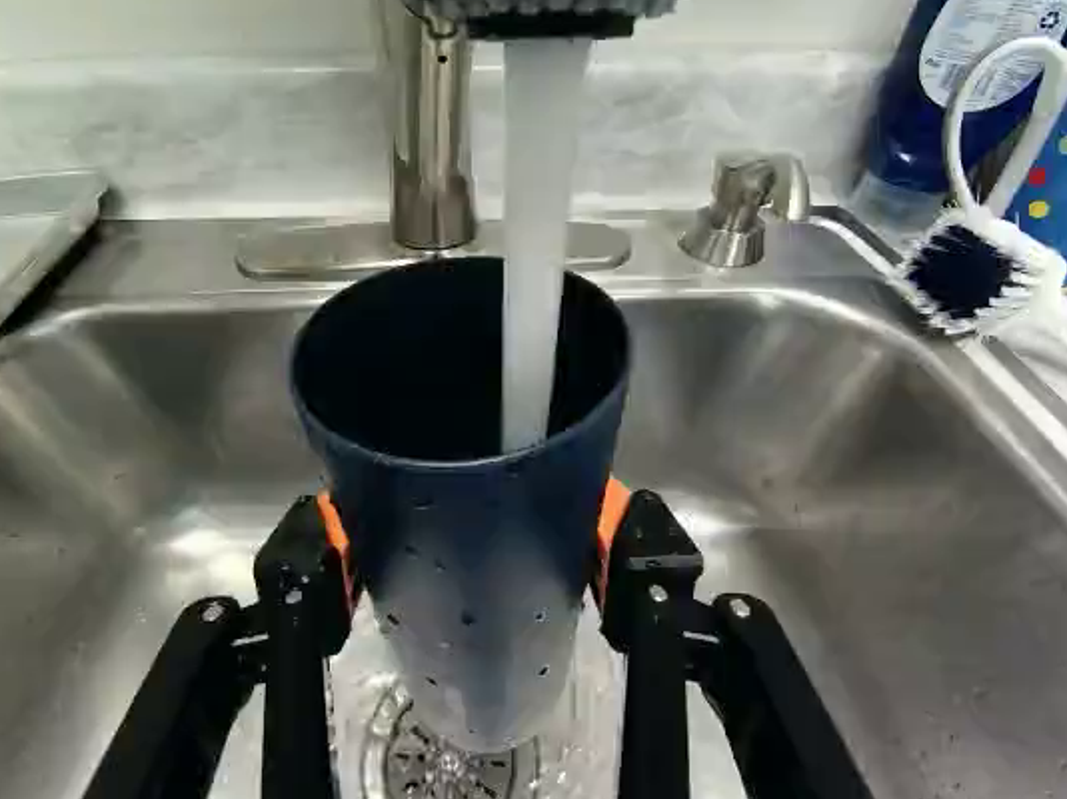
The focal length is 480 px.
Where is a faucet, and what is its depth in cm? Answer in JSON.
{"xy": [434, 138], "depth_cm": 23.4}
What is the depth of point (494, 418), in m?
0.145
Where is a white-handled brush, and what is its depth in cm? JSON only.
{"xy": [974, 268], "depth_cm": 23.8}
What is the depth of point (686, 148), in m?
0.354
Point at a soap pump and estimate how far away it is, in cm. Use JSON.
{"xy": [734, 218], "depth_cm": 30.2}
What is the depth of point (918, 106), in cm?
29.9
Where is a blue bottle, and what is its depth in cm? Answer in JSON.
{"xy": [934, 110], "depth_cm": 29.3}
